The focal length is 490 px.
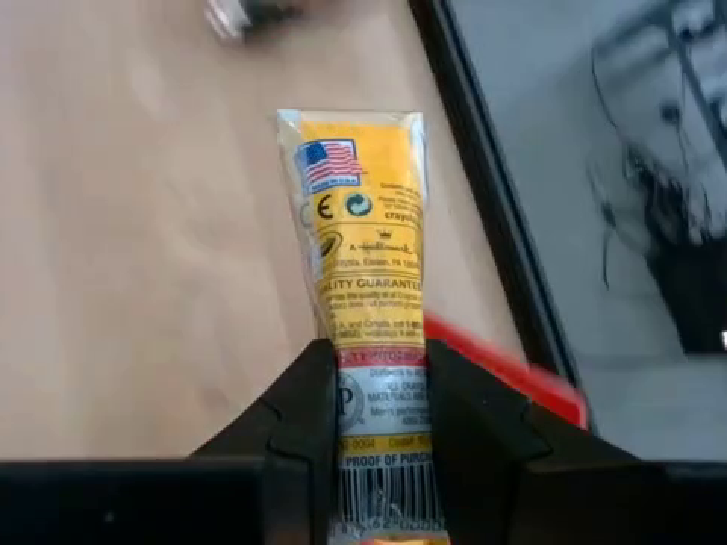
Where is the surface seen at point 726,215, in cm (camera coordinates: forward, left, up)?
(239.3, -168.2, 26.4)

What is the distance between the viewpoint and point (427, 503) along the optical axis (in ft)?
0.279

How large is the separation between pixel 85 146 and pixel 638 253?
2.323 metres

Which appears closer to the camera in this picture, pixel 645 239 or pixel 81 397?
pixel 81 397

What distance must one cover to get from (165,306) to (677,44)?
9.756 ft

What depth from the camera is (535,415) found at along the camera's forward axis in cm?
7.1

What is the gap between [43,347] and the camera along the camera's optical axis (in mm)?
176

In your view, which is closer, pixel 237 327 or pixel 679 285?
pixel 237 327

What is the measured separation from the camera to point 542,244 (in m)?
1.810

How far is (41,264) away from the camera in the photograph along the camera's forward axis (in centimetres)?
18.3

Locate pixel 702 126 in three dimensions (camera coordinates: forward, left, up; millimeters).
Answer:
(2463, -1620, 703)

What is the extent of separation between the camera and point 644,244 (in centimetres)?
218.6

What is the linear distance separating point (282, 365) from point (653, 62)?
304.7 centimetres

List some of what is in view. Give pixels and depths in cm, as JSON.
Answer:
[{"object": "yellow packet", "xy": [362, 273], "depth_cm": 9.6}]

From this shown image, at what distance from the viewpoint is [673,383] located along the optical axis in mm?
2036

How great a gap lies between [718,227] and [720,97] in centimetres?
61.5

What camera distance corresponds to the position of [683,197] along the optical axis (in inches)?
95.11

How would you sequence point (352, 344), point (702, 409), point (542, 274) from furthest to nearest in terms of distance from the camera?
point (702, 409)
point (542, 274)
point (352, 344)
